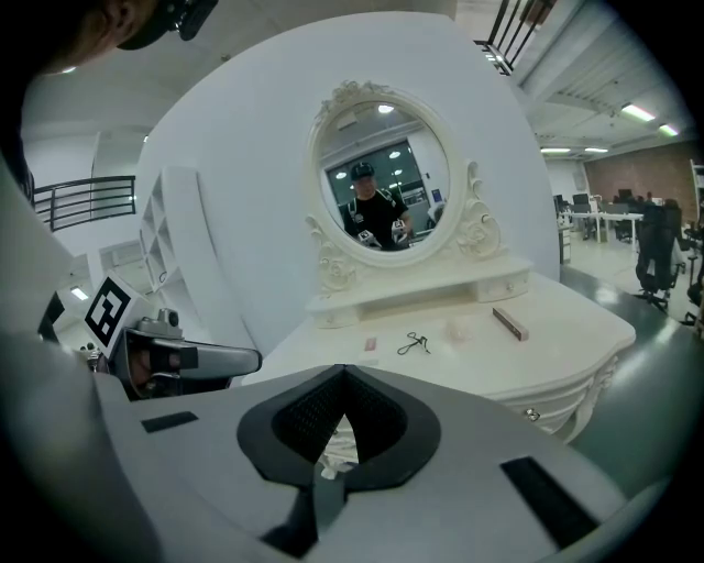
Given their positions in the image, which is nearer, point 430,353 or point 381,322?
point 430,353

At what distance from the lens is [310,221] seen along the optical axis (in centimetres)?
60.1

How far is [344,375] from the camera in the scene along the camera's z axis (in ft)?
0.334

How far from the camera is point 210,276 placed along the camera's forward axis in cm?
83.1

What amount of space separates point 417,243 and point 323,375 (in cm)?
56.0

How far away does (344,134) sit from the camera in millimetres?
496

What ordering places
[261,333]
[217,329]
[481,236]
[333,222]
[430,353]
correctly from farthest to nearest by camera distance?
[261,333] → [217,329] → [333,222] → [481,236] → [430,353]

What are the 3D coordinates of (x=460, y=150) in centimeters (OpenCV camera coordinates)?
(35.0, -42.1, 38.2)

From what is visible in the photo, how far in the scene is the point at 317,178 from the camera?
1.854 ft

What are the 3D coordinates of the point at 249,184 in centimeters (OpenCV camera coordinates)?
(-48.9, -48.6, 67.1)

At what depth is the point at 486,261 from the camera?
45.9 cm

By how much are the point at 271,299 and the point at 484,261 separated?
0.967m

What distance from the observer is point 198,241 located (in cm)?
78.1

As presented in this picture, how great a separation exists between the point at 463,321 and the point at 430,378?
201 millimetres

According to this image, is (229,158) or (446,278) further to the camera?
(229,158)

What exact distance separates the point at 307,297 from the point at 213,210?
804 millimetres

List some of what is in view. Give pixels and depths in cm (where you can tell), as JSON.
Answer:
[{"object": "flat pink-topped case", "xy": [371, 346], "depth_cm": 39.7}, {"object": "black eyelash curler", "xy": [418, 341], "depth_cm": 36.1}, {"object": "brown stick", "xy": [508, 322]}]

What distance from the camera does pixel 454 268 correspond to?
1.651ft
